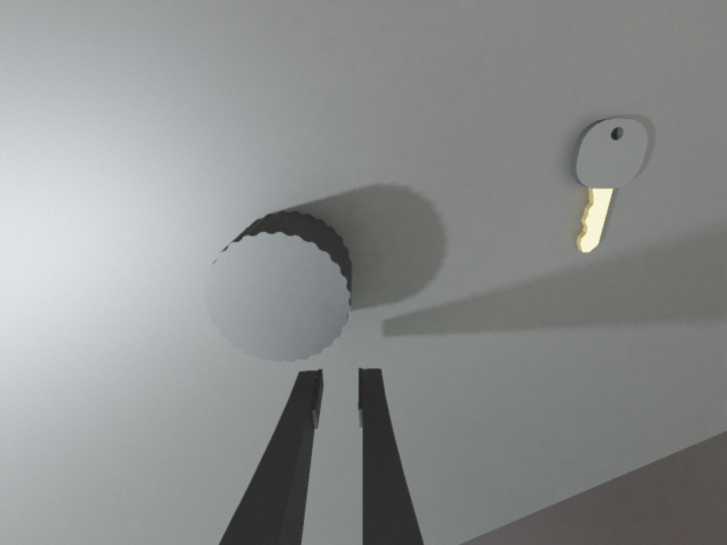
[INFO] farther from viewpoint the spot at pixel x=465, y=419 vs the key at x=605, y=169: The spot at pixel x=465, y=419.
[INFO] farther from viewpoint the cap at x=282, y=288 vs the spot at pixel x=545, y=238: The spot at pixel x=545, y=238.
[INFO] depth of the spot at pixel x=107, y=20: 105 mm.
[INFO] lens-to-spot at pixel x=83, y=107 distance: 114 mm.
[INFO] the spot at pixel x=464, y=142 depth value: 120 mm.
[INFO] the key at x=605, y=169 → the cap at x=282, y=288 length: 112 mm.
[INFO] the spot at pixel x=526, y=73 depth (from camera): 112 mm.
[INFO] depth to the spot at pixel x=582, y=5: 106 mm.
